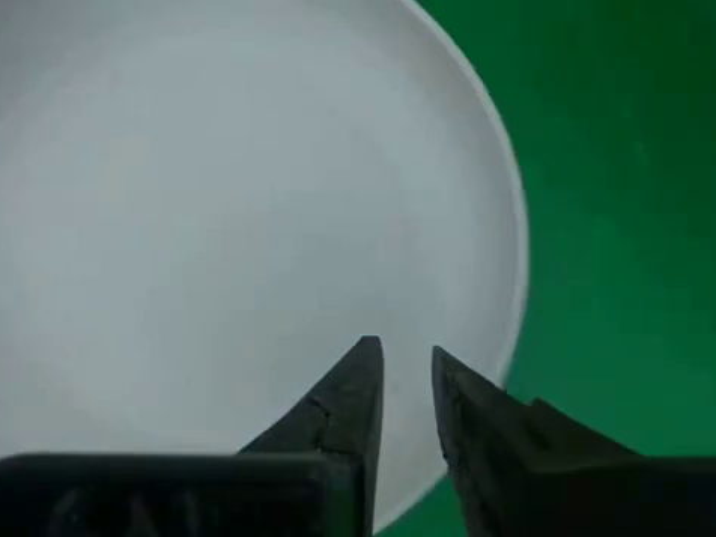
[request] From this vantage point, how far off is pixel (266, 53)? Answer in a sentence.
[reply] It's about 16.3cm away.
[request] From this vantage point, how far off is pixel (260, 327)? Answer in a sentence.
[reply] It's about 16.3cm away.
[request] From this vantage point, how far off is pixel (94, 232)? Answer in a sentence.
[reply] It's about 16.1cm away.
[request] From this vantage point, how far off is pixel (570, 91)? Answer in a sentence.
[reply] It's about 16.9cm away.
